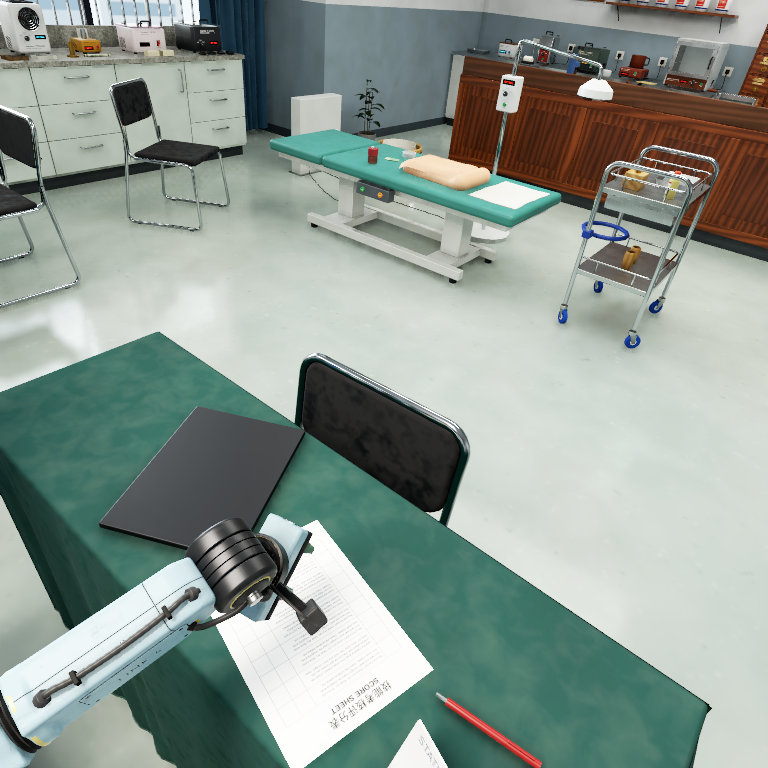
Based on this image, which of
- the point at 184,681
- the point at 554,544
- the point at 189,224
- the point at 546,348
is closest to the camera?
the point at 184,681

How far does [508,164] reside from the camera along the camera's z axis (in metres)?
5.144

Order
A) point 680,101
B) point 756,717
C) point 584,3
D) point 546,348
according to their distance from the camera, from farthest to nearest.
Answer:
point 584,3 > point 680,101 > point 546,348 > point 756,717

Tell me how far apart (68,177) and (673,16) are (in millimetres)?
6165

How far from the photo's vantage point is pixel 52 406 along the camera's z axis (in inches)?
42.65

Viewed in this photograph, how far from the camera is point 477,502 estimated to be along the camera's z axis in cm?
199.9

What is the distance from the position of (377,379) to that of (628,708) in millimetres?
1927

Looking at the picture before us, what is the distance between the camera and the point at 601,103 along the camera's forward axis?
175.24 inches

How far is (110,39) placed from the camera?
450.6 cm

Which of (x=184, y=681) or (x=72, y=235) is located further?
(x=72, y=235)

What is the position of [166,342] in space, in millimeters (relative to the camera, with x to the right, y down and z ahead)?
(-511, -98, 1296)

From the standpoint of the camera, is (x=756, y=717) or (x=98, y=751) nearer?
(x=98, y=751)

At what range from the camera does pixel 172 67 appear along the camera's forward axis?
4409mm

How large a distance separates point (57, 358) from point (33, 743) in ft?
7.828

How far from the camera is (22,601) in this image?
61.13 inches

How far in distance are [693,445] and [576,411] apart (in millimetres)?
496

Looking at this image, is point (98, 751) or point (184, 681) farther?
point (98, 751)

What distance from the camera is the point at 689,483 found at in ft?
7.136

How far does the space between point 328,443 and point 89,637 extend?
0.806 metres

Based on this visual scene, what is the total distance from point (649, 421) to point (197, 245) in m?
2.850

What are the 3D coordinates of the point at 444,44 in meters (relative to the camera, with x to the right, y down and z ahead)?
(0.733, -4.111, 6.675)

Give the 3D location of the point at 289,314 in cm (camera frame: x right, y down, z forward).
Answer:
(-50.9, -37.4, 296.7)

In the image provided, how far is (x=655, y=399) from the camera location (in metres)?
2.621
